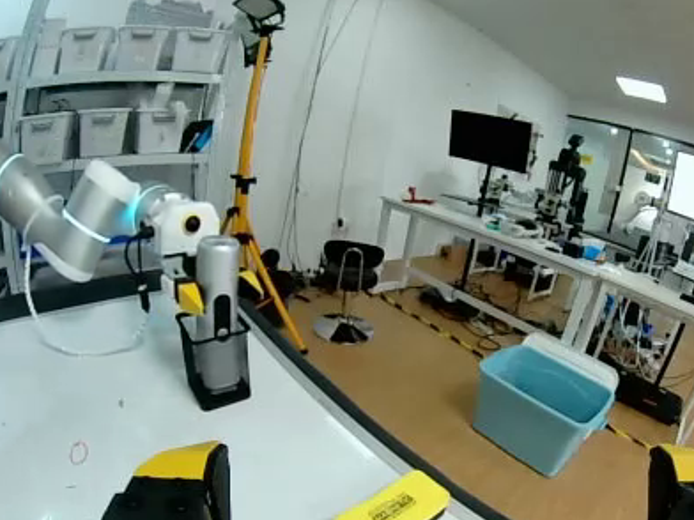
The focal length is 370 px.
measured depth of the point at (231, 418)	0.4 m
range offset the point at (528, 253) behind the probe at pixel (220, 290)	1.3 m
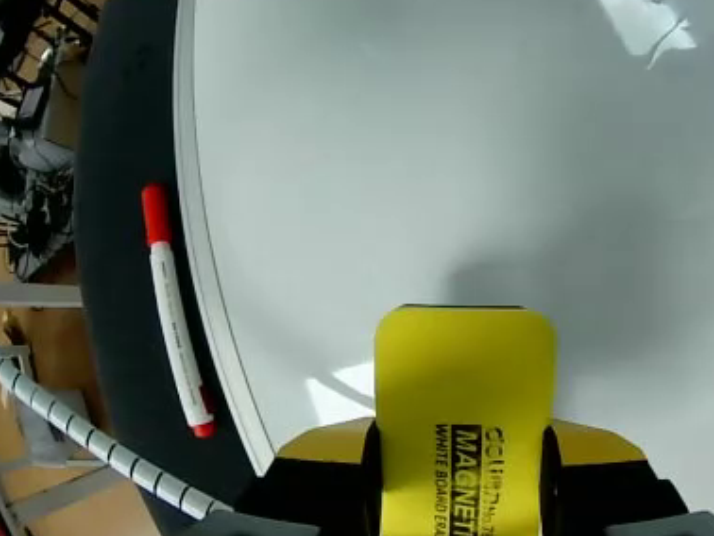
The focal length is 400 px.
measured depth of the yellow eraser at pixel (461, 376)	0.1 m
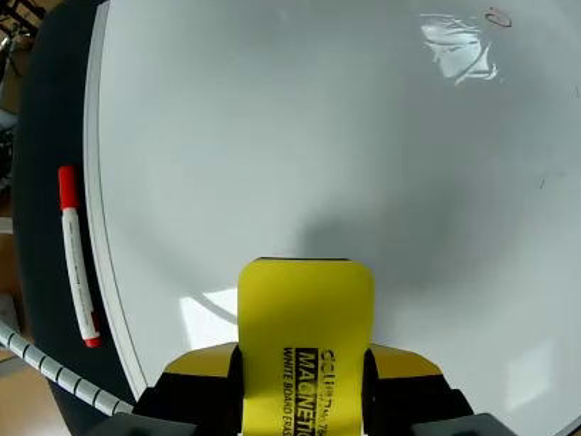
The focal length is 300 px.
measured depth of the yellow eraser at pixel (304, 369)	0.1 m
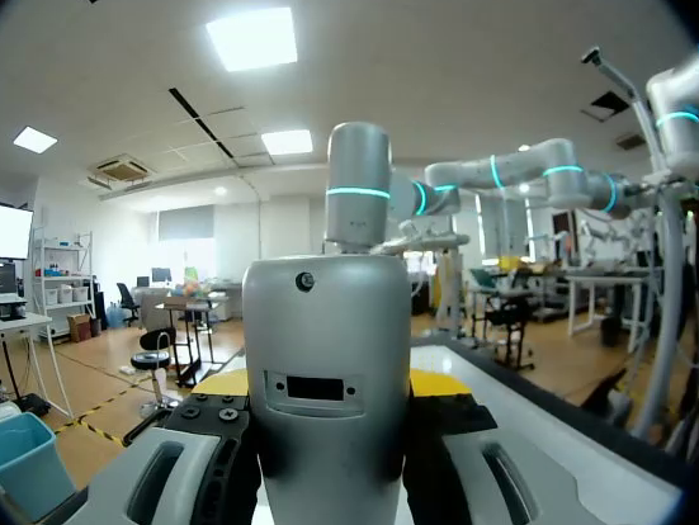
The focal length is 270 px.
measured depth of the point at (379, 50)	1.6 m
